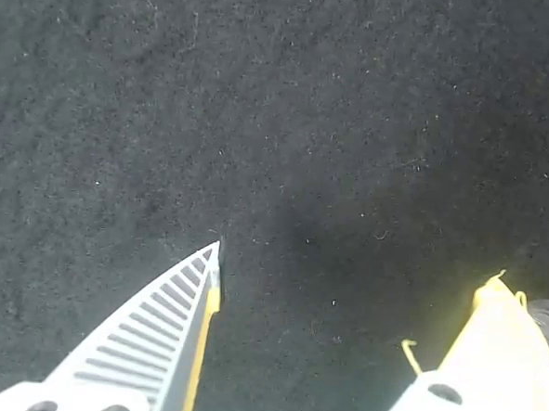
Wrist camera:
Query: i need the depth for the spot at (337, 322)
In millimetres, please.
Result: 175 millimetres.
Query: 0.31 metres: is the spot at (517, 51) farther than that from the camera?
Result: No.
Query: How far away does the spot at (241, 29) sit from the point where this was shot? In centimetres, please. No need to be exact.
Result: 16 centimetres.
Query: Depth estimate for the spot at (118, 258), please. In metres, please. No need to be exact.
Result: 0.17 metres.
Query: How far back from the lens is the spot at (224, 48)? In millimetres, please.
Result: 157 millimetres.
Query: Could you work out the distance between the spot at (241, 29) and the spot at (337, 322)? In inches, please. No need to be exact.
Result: 5 inches.
